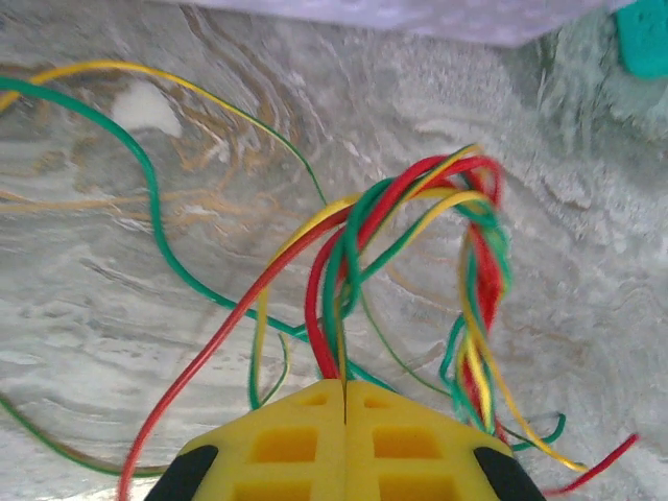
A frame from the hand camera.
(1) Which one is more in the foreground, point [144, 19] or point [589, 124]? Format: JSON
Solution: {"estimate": "point [144, 19]"}
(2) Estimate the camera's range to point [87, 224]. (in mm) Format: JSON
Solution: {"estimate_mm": 131}
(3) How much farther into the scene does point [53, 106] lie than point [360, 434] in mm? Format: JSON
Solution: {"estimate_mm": 60}
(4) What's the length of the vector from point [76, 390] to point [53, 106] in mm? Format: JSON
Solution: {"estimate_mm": 90}
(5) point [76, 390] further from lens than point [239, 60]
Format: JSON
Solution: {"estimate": false}
